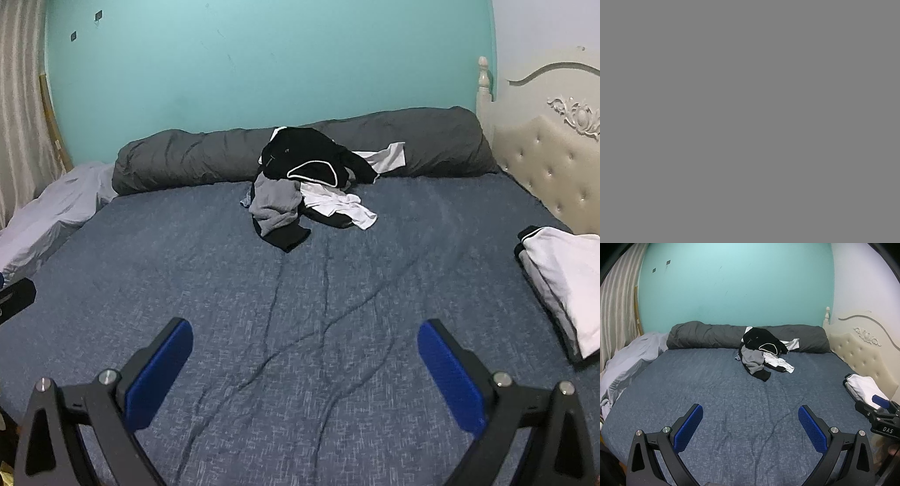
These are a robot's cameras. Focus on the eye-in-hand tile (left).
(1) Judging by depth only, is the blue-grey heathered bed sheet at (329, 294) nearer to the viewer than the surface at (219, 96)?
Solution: Yes.
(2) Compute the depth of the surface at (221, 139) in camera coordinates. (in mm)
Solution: 1147 millimeters.
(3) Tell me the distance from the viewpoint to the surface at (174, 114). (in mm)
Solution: 1281 millimeters.
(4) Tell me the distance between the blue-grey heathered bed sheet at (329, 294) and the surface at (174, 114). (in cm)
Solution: 134.4 centimeters.
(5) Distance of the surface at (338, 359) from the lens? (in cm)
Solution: 45.0 centimeters.
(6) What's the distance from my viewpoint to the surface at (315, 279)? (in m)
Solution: 0.620 meters.
